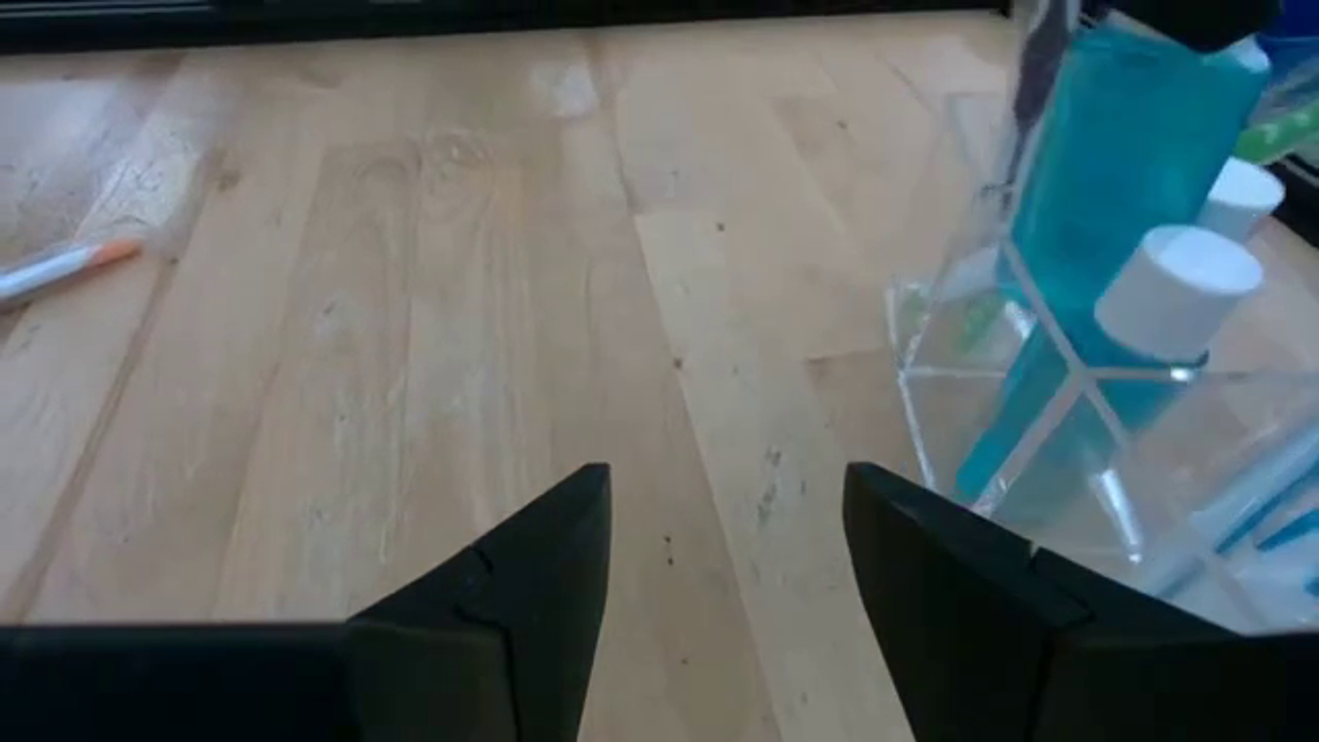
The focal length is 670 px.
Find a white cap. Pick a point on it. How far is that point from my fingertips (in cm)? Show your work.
Where the fingertips would meet: at (726, 487), depth ≈ 10.9 cm
White cap: at (1184, 281), depth ≈ 12.8 cm
Forward = object depth − fingertip depth = 12.8 − 10.9 = 1.9 cm
Right of the fingertips ≈ 9.1 cm
Down from the fingertips ≈ -3.7 cm
Straight-line distance = √(forward² + right² + down²) = √(1.9² + 9.1² + (-3.7)²) = 10.0 cm
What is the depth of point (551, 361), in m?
0.239
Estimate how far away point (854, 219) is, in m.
0.301
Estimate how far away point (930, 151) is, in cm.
34.3
